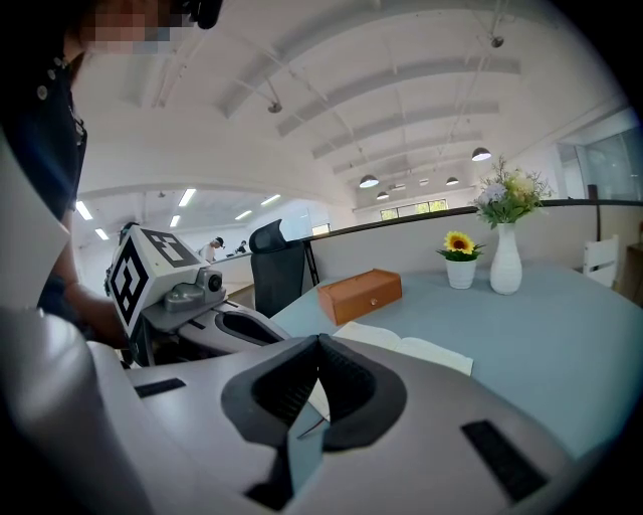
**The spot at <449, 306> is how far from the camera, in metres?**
About 0.327 metres.

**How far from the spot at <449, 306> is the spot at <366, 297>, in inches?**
About 9.3 inches.

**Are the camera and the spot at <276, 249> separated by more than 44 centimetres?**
Yes.

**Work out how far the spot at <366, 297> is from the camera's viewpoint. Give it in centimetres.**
About 40.8 centimetres.

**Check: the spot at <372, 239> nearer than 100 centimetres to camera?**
Yes.

